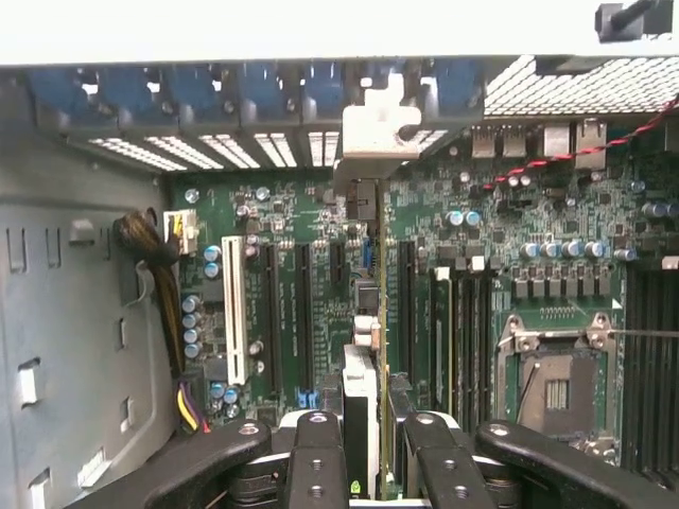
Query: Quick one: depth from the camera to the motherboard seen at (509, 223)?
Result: approx. 255 mm
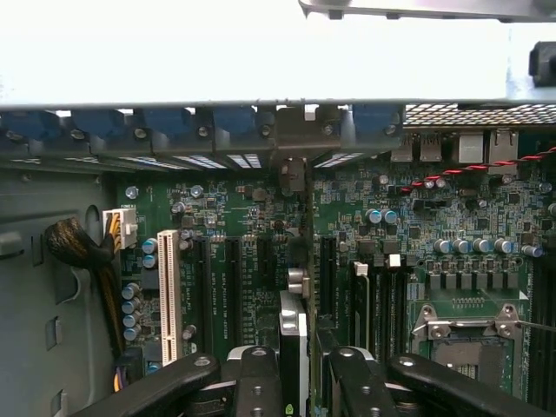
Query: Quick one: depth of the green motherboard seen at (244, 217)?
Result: approx. 223 mm
